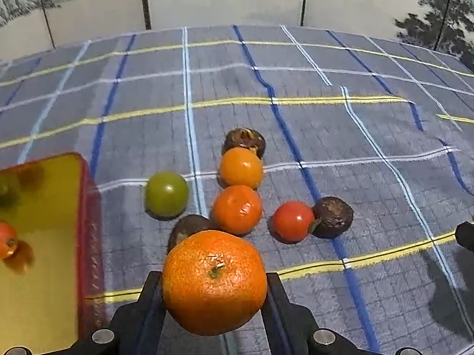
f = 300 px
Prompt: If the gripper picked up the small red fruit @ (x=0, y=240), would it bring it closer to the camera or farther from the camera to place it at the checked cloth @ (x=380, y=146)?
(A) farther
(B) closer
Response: A

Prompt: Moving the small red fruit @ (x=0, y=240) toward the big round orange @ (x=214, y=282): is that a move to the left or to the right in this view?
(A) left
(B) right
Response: B

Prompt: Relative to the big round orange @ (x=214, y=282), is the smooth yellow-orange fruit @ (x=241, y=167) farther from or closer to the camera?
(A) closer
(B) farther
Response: B

